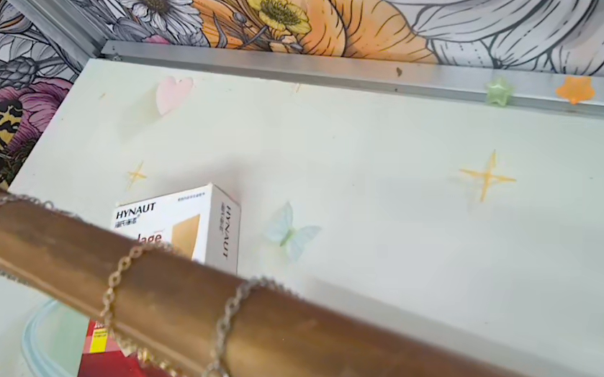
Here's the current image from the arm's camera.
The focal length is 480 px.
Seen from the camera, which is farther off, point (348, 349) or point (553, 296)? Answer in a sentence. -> Of the pair point (348, 349) and point (553, 296), the one farther out is point (553, 296).
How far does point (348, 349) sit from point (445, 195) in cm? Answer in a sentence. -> Measured point to point, point (445, 195) and point (348, 349) are 28.6 centimetres apart.
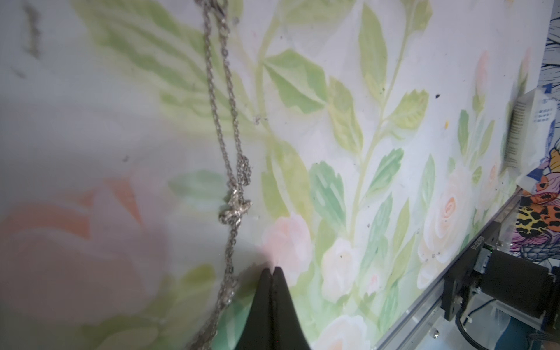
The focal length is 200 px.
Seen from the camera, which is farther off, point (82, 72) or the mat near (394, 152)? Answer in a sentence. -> Of the pair point (82, 72) and the mat near (394, 152), the one farther out is the mat near (394, 152).
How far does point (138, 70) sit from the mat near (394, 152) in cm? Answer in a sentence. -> Measured point to point, the mat near (394, 152) and point (138, 70) are 15.3 centimetres apart.
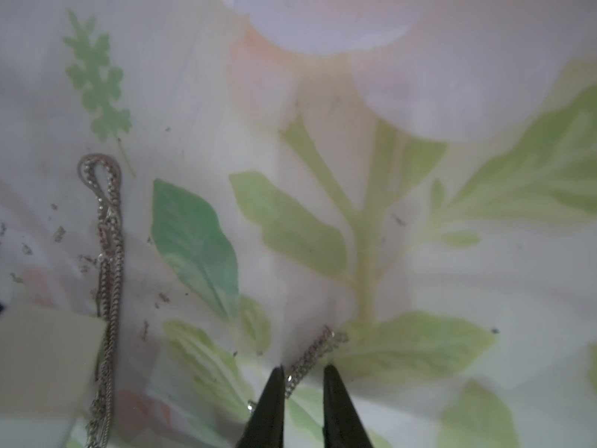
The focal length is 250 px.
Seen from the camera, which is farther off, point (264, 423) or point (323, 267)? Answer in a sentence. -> Of the pair point (264, 423) and point (323, 267), the one farther out is point (323, 267).
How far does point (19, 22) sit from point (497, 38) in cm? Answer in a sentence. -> Measured point to point, point (497, 38) and point (19, 22) are 14.8 centimetres apart.
